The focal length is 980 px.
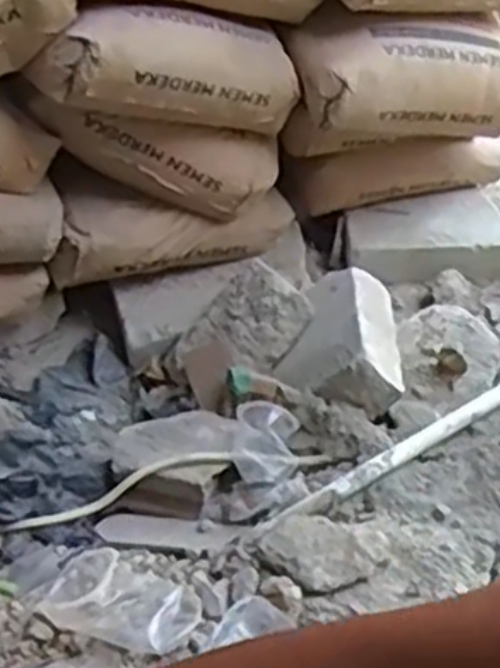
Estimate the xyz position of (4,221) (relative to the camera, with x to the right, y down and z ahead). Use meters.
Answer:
(-0.304, -0.141, 1.240)

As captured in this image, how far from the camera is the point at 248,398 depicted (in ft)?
3.926

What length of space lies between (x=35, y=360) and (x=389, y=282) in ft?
1.759

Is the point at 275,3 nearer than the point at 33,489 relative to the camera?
No

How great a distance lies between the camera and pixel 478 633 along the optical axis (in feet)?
0.833

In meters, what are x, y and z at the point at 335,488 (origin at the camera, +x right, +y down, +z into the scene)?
(0.097, 0.172, 1.109)

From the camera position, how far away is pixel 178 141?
1.296 meters

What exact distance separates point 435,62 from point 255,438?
578 mm

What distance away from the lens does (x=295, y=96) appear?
4.278 ft

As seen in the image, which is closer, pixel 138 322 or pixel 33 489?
pixel 33 489

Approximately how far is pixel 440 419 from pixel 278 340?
24.3 centimetres

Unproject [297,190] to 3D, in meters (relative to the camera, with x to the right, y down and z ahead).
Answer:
(0.075, -0.223, 1.509)

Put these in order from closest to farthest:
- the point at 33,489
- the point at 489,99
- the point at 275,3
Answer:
the point at 33,489
the point at 275,3
the point at 489,99

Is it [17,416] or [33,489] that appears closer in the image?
[33,489]

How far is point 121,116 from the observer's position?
1.254 meters

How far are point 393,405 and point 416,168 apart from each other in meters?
0.496

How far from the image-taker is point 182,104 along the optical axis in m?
1.209

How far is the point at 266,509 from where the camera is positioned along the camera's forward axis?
1.102m

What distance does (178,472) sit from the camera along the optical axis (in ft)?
3.659

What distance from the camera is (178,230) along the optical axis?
136.7 centimetres

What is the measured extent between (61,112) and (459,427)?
2.032 ft

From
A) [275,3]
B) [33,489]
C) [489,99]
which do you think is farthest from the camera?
[489,99]

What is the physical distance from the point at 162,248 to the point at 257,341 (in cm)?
20.9
